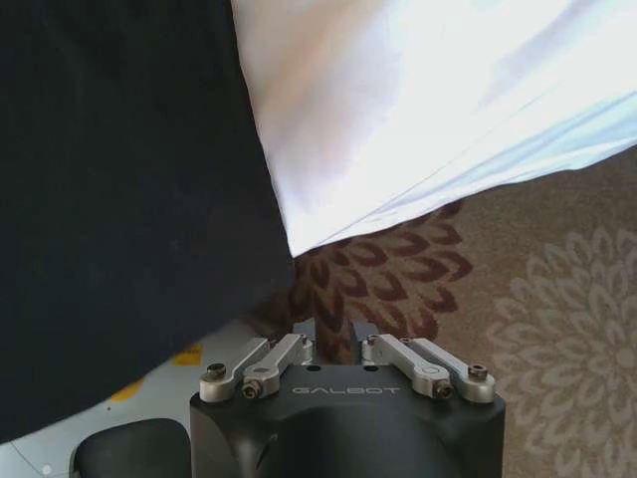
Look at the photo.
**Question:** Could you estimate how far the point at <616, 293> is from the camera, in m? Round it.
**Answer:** 0.81

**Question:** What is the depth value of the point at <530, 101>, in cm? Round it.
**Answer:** 21

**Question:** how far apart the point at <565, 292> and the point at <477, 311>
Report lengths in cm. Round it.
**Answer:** 19

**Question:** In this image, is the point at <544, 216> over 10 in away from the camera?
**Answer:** yep

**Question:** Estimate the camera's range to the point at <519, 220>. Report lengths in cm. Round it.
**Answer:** 83

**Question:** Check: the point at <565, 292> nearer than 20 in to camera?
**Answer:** nope

